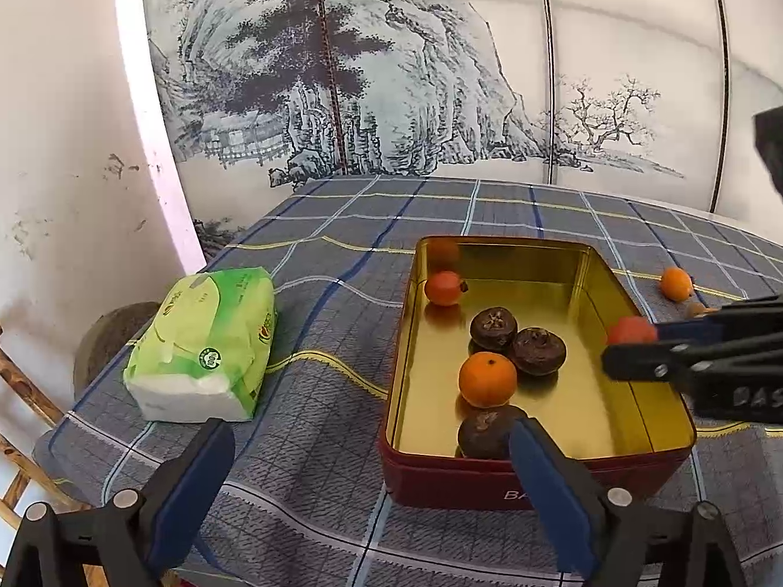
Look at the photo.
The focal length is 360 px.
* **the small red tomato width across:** 34 mm
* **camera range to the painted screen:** 629 mm
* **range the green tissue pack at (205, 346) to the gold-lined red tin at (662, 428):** 309 mm
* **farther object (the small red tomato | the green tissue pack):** the small red tomato
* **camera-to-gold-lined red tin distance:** 162 mm
